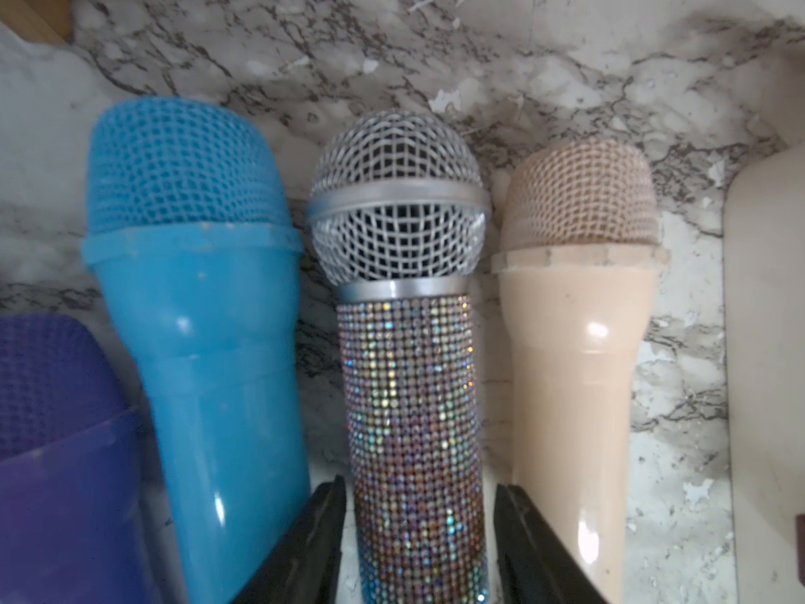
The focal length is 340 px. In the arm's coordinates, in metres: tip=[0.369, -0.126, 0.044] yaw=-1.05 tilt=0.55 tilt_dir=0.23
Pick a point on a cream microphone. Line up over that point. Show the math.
Cream microphone: at (582, 258)
Where the gripper would land: (418, 499)
Error right in the picture ≈ 0.039 m
Error up in the picture ≈ 0.062 m
Picture right, in the arm's axes = (cos(yaw), sin(yaw)) = (cos(-1.05), sin(-1.05)) = (0.498, -0.867)
Picture up, in the arm's axes = (-sin(yaw), cos(yaw)) = (0.867, 0.498)
Move = error right * picture right + error up * picture up = 0.039 * (0.498, -0.867) + 0.062 * (0.867, 0.498) = (0.073, -0.003) m
New position = tip + move = (0.369, -0.126) + (0.073, -0.003) = (0.442, -0.129) m
Length of the move = sqrt(0.073^2 + (-0.003)^2) = 0.073 m
Already lined up (within 0.02 m)? 0.073 >= 0.02, so no
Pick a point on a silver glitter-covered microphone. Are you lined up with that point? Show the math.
Silver glitter-covered microphone: at (398, 212)
Where the gripper would land: (418, 499)
Error right in the picture ≈ -0.008 m
Error up in the picture ≈ 0.070 m
Picture right, in the arm's axes = (cos(yaw), sin(yaw)) = (cos(-1.05), sin(-1.05)) = (0.498, -0.867)
Picture up, in the arm's axes = (-sin(yaw), cos(yaw)) = (0.867, 0.498)
Move = error right * picture right + error up * picture up = -0.008 * (0.498, -0.867) + 0.070 * (0.867, 0.498) = (0.057, 0.042) m
New position = tip + move = (0.369, -0.126) + (0.057, 0.042) = (0.426, -0.084) m
Length of the move = sqrt(0.057^2 + 0.042^2) = 0.071 m
Lined up (within 0.02 m)? 0.071 >= 0.02, so no
